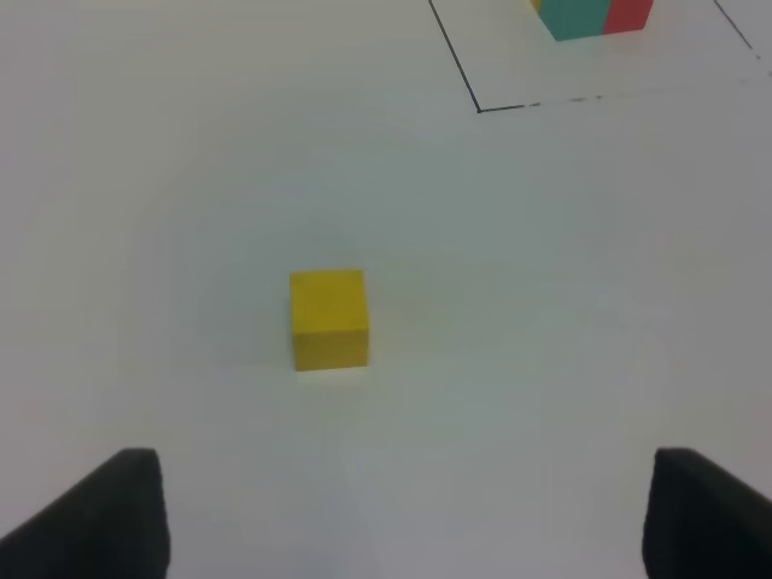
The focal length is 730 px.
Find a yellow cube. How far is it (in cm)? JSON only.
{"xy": [331, 326], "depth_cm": 37.6}
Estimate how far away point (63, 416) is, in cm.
38.4
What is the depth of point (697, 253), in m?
0.464
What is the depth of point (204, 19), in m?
0.583
